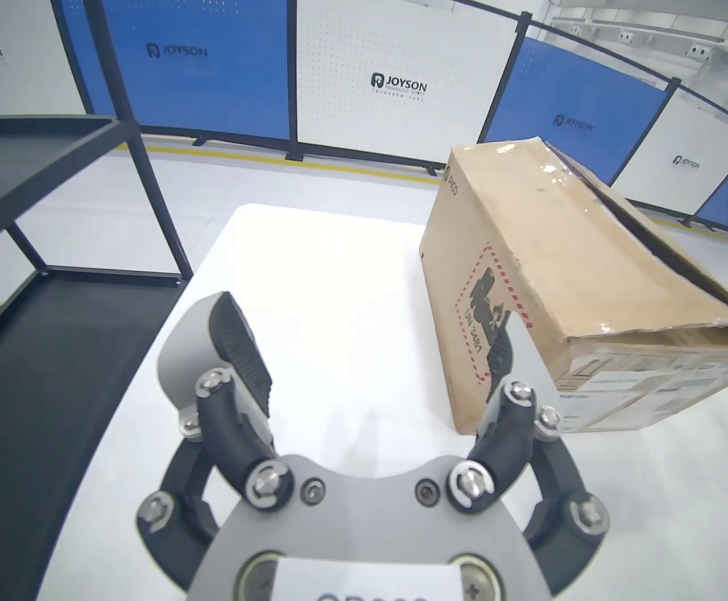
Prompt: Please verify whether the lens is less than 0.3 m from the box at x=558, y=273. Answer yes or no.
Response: yes

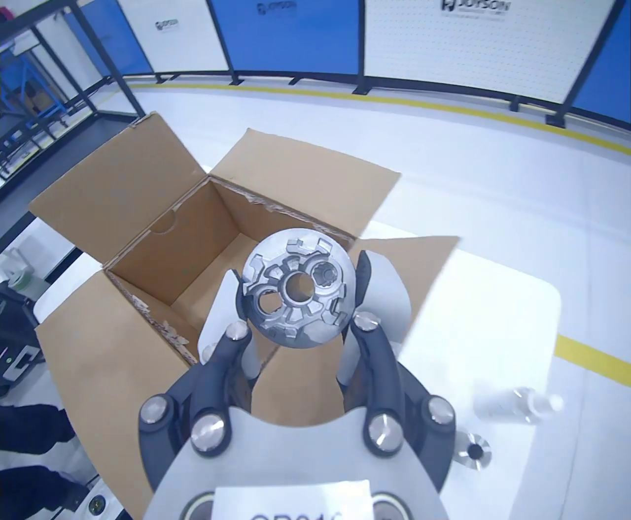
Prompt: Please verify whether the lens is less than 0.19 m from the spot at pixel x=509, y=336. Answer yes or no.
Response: no

